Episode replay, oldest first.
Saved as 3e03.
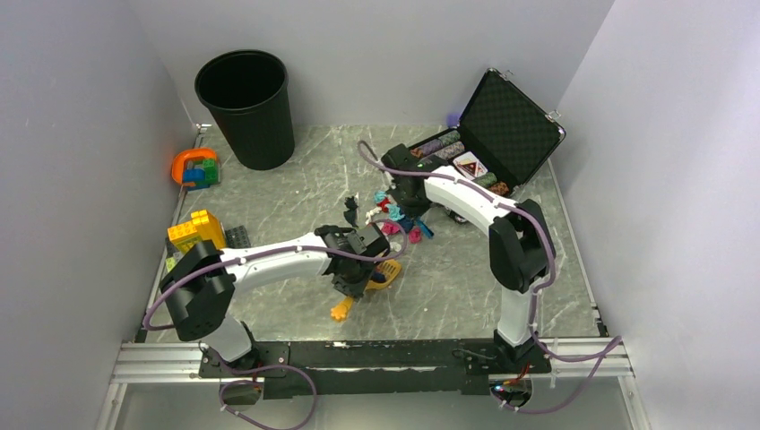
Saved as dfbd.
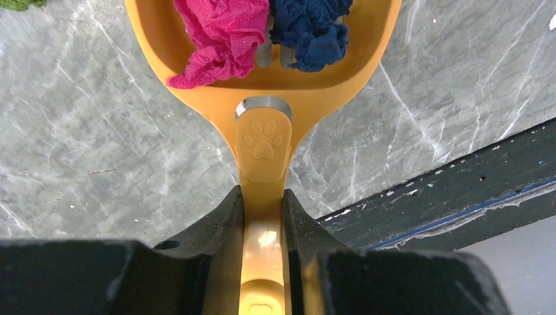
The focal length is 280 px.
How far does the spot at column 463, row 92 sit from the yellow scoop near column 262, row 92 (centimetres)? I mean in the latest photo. ~13.5 centimeters.
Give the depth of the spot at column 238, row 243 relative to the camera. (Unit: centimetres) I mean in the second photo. ~11.9 centimeters.
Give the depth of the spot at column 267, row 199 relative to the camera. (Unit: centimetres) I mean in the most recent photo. ~12.8 centimeters.
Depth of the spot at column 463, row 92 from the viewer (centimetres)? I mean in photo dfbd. ~17.4 centimeters.
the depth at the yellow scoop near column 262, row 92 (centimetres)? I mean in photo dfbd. ~11.5 centimeters.
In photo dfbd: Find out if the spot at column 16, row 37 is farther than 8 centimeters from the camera Yes.
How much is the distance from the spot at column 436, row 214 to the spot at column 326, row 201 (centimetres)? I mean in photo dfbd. ~10.3 centimeters.
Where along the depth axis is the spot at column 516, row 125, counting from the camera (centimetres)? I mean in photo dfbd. ~19.2 centimeters.
